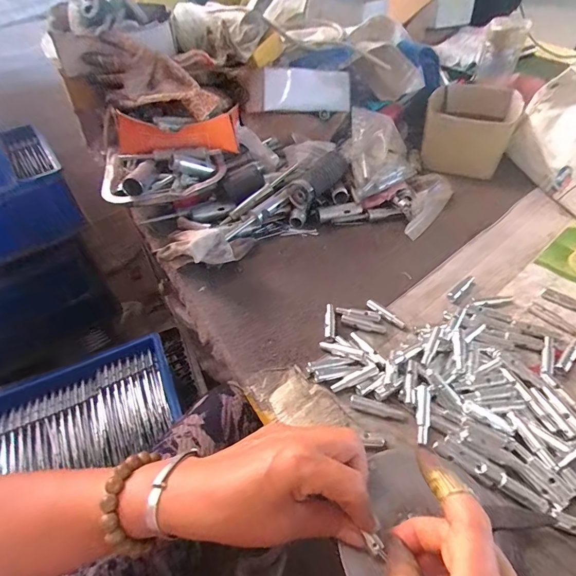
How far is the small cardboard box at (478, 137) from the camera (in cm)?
66.9
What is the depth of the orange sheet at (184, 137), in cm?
58.2
